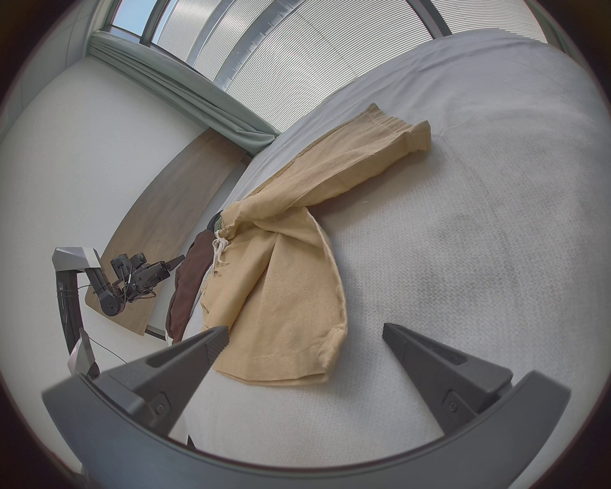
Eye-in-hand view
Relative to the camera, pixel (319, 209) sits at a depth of 186 millimetres.
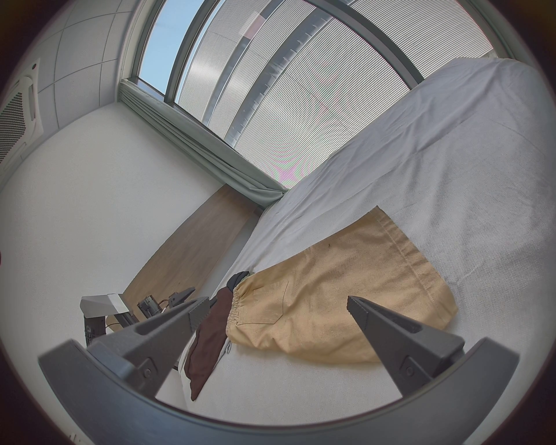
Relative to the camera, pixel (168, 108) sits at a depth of 972 millimetres.
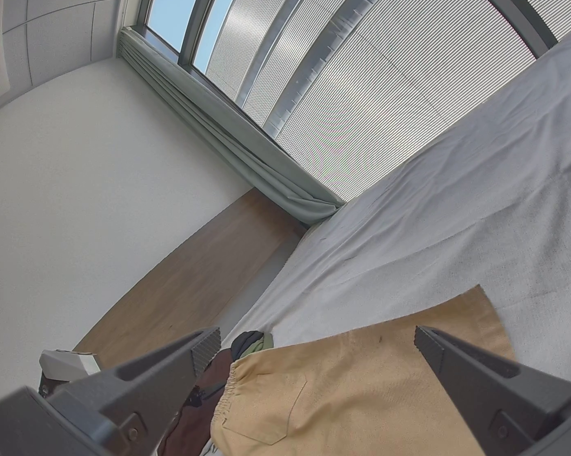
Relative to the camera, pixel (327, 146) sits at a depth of 1116 millimetres.
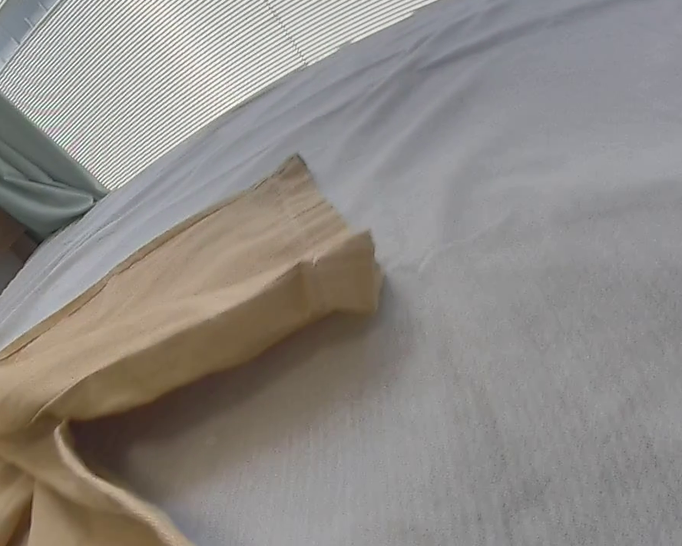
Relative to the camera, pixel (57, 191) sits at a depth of 1040 millimetres.
